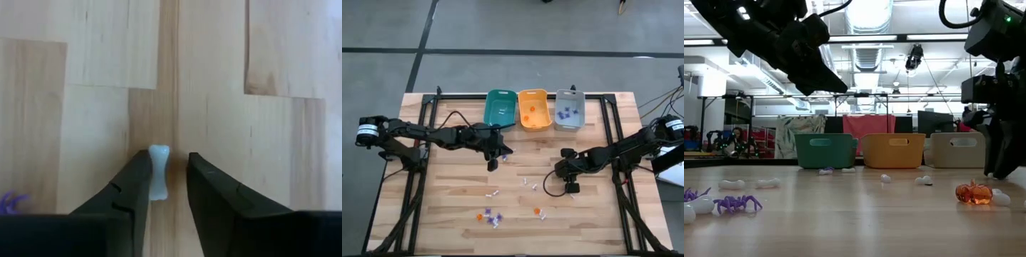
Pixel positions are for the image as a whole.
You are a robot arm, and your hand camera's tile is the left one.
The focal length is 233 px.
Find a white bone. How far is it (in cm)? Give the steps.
Position in the image: (158, 171)
Endpoints: (159, 145), (159, 200)
Size in pixels = 200 - 145 = 55 px
Actual size ≈ 2.6 cm
Distance from the camera = focal length · actual size / size in pixels = 233 · 2.6 / 55 = 11.0 cm
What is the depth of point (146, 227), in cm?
10.8
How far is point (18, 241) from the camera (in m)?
0.034
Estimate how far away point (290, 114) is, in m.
0.116
